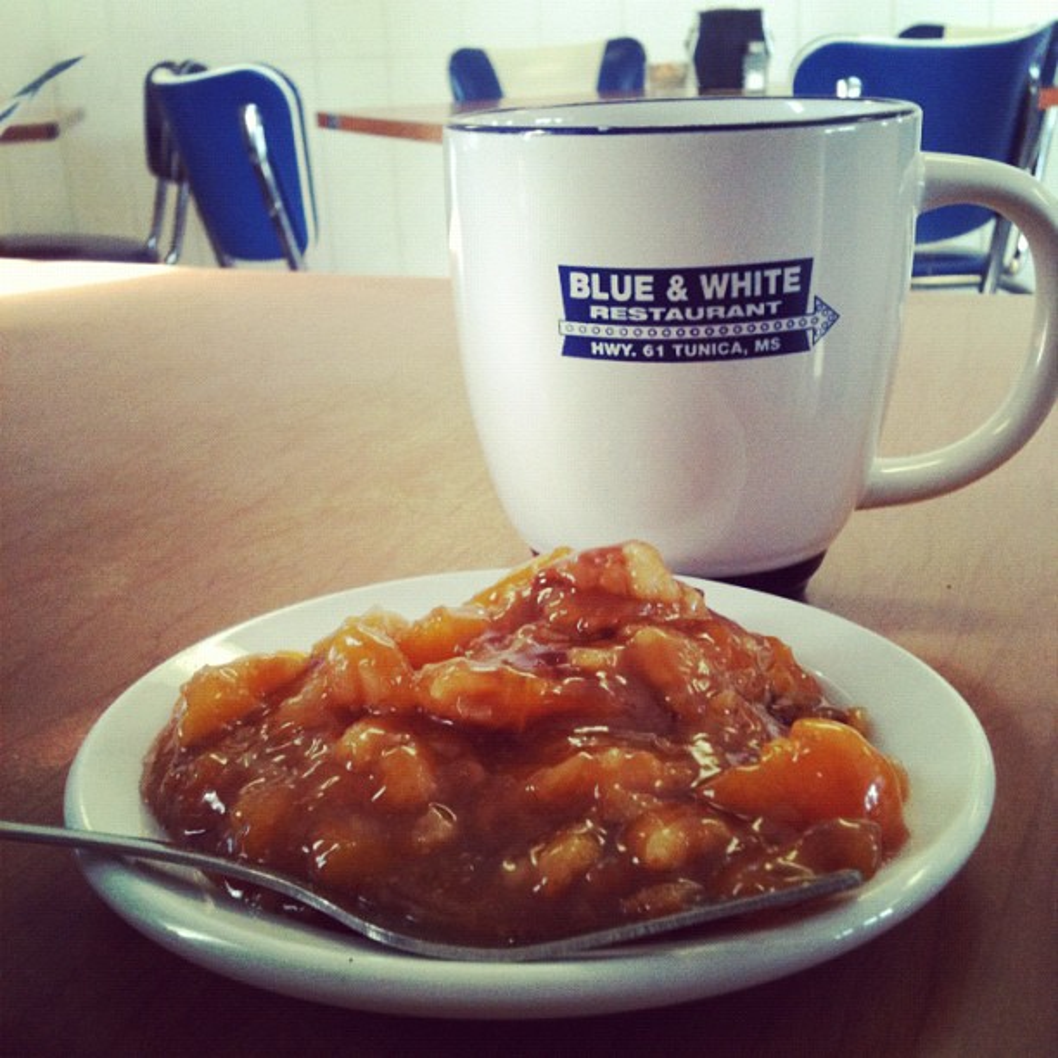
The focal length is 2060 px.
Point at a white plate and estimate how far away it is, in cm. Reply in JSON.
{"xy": [543, 986], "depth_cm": 29.9}
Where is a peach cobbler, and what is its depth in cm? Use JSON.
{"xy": [528, 756], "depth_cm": 34.3}
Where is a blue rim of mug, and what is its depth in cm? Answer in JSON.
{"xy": [690, 127], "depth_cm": 40.2}
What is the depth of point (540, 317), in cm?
42.7
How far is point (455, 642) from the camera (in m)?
0.373
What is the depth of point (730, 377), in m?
0.419
